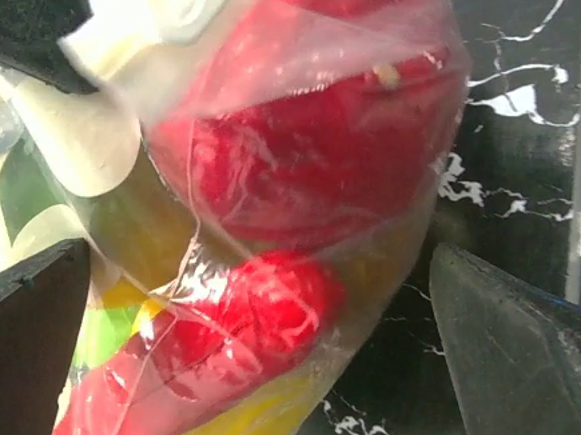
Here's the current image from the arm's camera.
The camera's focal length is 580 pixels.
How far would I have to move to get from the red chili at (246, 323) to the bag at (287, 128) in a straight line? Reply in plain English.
Estimated: 4.5 cm.
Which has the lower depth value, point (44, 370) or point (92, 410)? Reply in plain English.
Pretty sure it's point (44, 370).
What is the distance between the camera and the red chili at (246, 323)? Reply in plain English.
13.1 cm or so.
